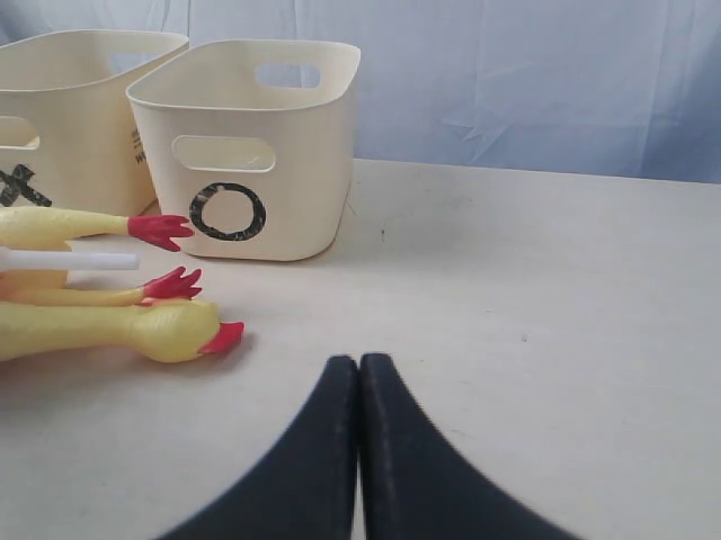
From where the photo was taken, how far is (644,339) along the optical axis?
0.409 meters

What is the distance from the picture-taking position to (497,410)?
0.352m

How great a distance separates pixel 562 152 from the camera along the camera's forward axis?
0.762m

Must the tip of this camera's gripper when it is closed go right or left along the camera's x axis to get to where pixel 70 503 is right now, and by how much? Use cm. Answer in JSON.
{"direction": "left", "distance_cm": 15.3}

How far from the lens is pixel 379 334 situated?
1.350 ft

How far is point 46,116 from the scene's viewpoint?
1.509 feet

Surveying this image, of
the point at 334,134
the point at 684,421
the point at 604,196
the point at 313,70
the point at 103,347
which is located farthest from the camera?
the point at 313,70

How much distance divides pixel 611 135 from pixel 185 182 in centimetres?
56.3

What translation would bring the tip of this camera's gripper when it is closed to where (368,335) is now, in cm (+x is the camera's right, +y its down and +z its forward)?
(0.8, 3.4, 29.1)

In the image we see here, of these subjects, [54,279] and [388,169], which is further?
[388,169]

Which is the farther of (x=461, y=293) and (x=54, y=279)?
(x=461, y=293)

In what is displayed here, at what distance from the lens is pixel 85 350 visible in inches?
15.67

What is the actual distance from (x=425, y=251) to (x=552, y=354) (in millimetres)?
157

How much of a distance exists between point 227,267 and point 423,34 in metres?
0.423

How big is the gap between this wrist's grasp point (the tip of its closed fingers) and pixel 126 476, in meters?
0.250

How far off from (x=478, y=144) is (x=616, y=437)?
51.3 cm

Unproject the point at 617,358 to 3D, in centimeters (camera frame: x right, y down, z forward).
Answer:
(18.1, 7.8, 39.2)

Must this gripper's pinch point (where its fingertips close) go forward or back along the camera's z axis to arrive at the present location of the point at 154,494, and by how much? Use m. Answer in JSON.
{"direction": "forward", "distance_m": 0.182}

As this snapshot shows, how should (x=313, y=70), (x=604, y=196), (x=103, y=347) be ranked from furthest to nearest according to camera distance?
(x=313, y=70) → (x=604, y=196) → (x=103, y=347)

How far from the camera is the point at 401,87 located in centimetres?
76.1

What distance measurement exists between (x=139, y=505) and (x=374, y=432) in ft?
0.870

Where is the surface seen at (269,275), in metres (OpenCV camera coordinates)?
(-0.077, 0.024, 0.477)

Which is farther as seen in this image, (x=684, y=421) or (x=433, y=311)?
(x=433, y=311)

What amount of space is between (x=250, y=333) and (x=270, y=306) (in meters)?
0.035

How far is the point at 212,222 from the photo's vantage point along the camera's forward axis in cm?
47.0

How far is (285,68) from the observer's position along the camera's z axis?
66.4cm

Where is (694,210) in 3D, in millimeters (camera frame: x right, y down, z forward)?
(347, -37, 580)
